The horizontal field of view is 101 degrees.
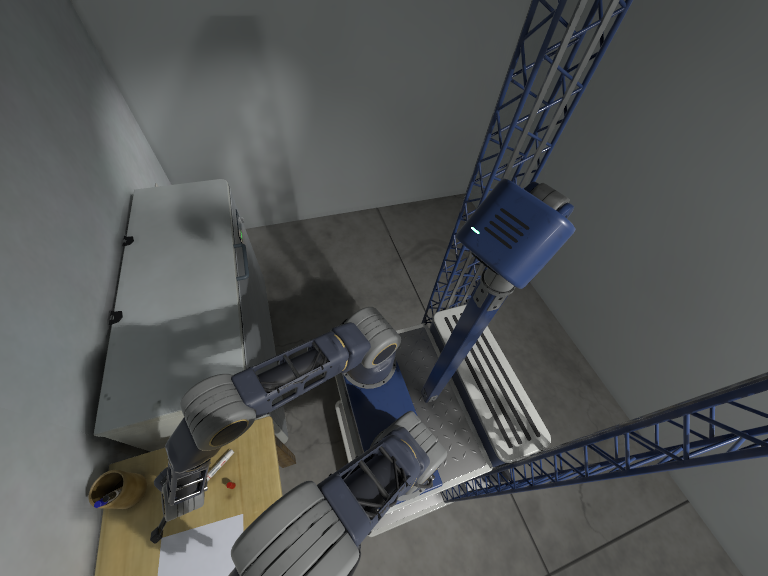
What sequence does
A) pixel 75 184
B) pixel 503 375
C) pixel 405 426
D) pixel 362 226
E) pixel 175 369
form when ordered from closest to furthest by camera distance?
pixel 405 426 < pixel 503 375 < pixel 175 369 < pixel 75 184 < pixel 362 226

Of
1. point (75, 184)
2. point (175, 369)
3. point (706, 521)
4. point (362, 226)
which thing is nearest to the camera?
point (175, 369)

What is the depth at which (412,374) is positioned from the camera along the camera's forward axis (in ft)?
3.11

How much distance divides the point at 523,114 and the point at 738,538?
2.56 metres

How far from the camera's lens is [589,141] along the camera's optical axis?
1769mm

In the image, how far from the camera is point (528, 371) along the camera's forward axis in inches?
80.24

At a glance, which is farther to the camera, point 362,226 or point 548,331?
point 362,226

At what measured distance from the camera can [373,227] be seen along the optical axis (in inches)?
106.18

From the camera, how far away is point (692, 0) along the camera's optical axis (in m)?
1.25

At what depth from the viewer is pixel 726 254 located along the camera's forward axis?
131.4cm

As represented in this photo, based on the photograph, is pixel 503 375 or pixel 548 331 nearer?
pixel 503 375

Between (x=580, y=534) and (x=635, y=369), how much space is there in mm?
912

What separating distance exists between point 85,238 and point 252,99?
123.6 cm

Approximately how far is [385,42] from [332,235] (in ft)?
4.34

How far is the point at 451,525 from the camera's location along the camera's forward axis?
1.54 meters

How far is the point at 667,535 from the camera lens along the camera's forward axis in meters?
1.58

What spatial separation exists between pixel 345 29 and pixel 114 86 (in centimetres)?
121.8

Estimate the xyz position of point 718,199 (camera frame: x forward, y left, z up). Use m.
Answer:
(1.300, -1.368, 0.362)

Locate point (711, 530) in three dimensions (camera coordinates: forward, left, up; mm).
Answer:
(1603, -1652, -1223)

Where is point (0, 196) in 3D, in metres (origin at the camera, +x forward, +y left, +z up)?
(0.802, 0.968, 0.231)

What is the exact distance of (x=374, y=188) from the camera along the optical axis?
2670 millimetres

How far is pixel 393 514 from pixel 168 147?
234.4 centimetres
